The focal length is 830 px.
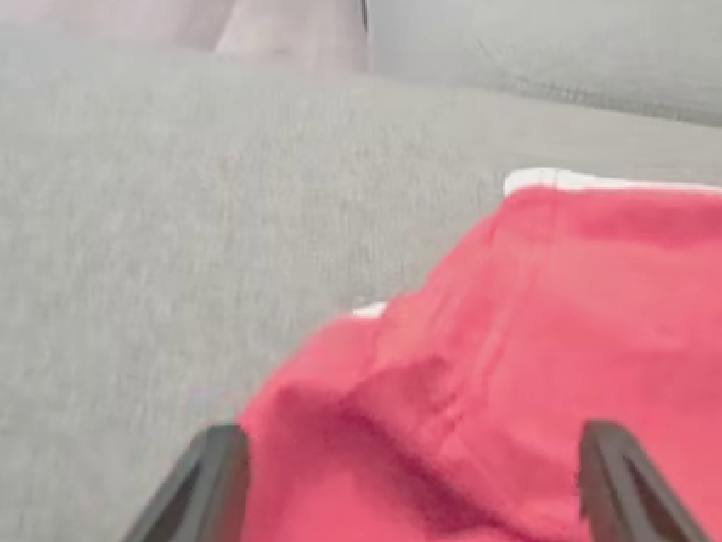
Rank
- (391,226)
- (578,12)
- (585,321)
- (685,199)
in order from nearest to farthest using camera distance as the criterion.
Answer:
1. (585,321)
2. (685,199)
3. (391,226)
4. (578,12)

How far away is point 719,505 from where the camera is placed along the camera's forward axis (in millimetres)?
160

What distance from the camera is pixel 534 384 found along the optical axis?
182 mm

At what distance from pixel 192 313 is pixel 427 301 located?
5.9 cm

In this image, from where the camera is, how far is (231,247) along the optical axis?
0.787 feet

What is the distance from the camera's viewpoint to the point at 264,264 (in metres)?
0.236

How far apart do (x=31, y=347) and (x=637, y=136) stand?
0.281 metres

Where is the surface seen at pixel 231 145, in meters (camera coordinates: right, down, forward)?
(-0.044, -0.043, 0.299)

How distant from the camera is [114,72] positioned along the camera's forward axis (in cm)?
35.3

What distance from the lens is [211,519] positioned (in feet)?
0.287

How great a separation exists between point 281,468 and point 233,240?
98mm

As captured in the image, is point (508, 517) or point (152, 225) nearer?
point (508, 517)

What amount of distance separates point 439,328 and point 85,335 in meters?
0.084

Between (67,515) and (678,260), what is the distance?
16.3 cm

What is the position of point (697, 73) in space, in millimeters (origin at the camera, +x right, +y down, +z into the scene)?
(250, -145, 626)

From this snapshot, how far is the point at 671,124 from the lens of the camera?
40.2 centimetres

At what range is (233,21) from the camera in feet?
5.670

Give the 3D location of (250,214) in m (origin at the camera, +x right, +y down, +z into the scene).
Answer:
(-0.033, -0.016, 0.258)

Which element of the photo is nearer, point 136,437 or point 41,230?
point 136,437

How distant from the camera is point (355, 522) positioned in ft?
0.509

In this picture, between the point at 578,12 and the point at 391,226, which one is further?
the point at 578,12

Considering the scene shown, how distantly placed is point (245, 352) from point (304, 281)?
3.5 centimetres

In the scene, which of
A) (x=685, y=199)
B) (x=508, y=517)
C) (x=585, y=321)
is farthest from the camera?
(x=685, y=199)
